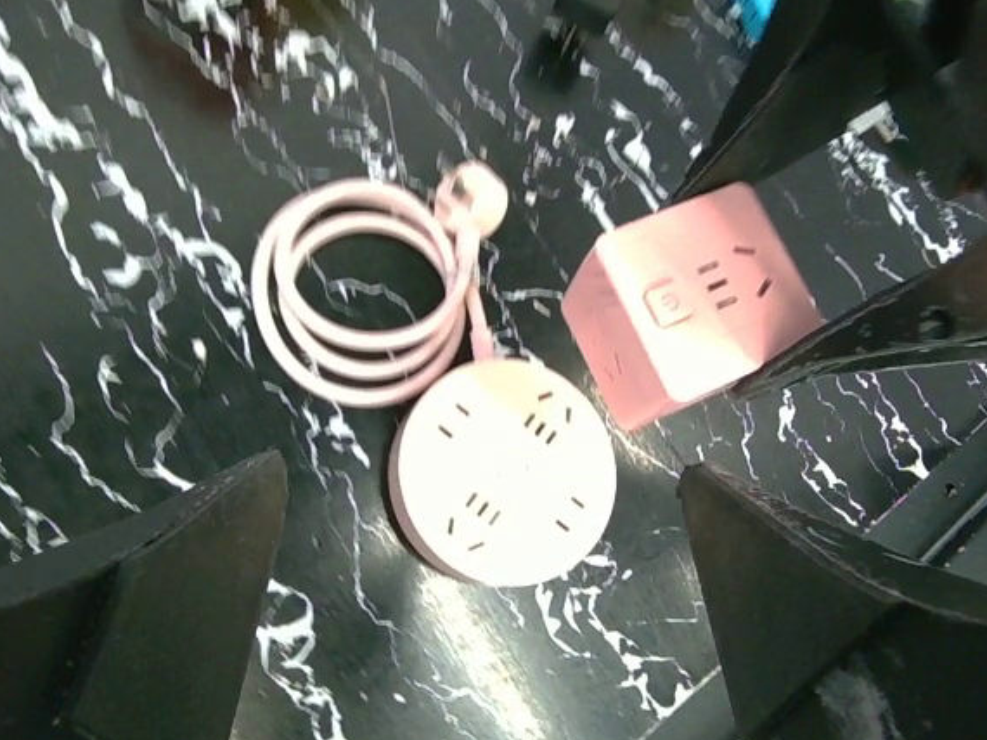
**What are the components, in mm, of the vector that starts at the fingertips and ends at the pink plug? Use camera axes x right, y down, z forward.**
(61, -45, 61)

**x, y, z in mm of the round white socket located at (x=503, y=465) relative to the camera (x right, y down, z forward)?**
(3, 37, 296)

